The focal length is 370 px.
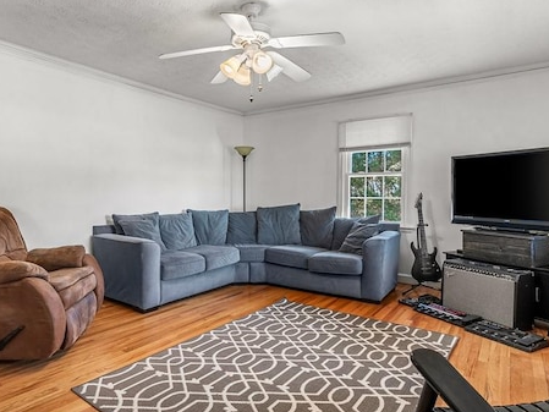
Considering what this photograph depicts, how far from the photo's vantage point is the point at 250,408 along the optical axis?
1950 millimetres

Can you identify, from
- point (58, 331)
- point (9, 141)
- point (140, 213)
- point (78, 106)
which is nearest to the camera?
point (58, 331)

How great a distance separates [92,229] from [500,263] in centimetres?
397

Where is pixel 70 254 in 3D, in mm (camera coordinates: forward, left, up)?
(2849, 1655, -397)

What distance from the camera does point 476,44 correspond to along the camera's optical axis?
3435 millimetres

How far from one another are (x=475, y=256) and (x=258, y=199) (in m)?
3.11

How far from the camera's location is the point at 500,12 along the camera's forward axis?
2.84 metres

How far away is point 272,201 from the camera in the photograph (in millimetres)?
5804

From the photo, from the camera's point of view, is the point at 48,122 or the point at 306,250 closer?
the point at 48,122

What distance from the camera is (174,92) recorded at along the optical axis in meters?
4.70

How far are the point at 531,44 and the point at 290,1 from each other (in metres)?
2.31

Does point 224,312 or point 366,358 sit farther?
point 224,312

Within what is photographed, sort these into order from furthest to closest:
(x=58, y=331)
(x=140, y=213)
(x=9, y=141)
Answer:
(x=140, y=213), (x=9, y=141), (x=58, y=331)

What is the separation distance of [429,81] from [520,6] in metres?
1.72

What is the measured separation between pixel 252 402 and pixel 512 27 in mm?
3311

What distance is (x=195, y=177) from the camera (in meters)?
5.19

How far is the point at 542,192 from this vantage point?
3482 millimetres

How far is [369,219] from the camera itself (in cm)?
449

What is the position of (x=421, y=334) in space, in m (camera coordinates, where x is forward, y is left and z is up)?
(3.10, -1.12, -1.00)

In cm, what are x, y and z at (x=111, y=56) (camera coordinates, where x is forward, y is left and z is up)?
(342, 158, 145)

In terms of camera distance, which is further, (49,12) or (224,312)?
(224,312)

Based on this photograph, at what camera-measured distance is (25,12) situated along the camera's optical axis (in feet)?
8.25

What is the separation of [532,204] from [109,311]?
392 centimetres
